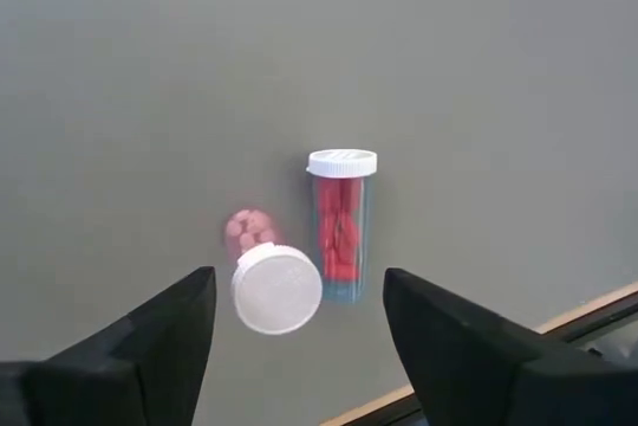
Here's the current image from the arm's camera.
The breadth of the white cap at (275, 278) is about 0.027 m.
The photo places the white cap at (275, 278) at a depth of 0.107 m.
